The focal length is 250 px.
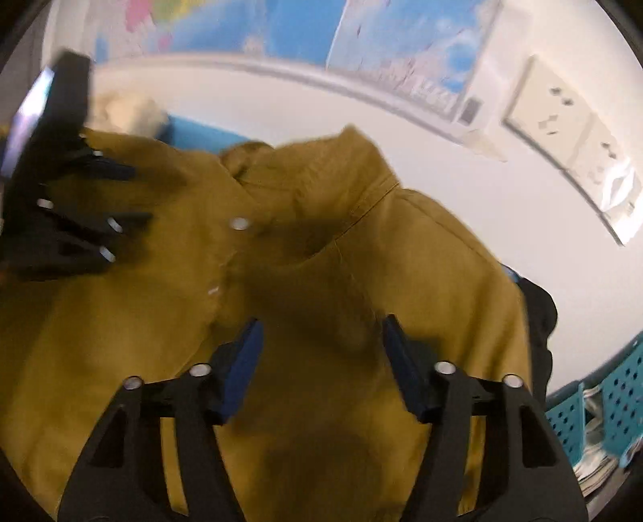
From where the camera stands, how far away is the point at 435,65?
14.0 cm

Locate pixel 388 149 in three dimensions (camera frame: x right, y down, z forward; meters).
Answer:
(0.070, -0.115, 0.227)

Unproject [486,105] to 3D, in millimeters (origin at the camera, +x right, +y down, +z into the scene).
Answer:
(143, -134, 144)

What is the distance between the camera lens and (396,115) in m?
0.198

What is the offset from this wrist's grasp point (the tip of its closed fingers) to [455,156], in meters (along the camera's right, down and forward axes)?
(0.130, -0.138, 0.068)

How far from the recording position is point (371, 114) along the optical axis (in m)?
0.209

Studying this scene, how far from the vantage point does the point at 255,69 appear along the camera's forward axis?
0.693ft

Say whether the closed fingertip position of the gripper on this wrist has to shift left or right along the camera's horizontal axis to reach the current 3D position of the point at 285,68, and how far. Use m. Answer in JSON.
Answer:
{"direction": "left", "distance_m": 0.037}

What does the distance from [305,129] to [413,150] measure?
0.120m

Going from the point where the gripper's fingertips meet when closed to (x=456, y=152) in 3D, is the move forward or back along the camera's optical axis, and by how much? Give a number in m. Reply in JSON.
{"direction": "forward", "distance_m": 0.065}

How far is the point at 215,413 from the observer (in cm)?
6.0

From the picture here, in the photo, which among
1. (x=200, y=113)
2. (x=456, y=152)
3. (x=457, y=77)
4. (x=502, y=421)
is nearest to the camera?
(x=502, y=421)

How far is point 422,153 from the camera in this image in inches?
8.36

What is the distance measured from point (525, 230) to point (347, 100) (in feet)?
0.767

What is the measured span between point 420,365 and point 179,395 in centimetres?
8.4

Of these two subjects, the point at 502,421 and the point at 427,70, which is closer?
the point at 502,421

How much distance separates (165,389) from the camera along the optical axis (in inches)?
2.53

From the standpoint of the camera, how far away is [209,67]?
0.221 meters

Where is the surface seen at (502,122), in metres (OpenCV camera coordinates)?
(0.160, -0.122, 0.146)

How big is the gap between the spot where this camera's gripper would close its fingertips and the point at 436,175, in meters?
0.194

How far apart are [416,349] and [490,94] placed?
0.684ft

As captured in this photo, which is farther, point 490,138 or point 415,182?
point 415,182

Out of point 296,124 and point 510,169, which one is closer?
point 510,169

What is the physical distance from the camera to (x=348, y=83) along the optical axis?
19.2cm

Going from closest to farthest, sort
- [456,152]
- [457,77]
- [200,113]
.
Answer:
[457,77]
[456,152]
[200,113]

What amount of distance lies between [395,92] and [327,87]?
68 millimetres

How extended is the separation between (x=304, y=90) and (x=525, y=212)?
26.5cm
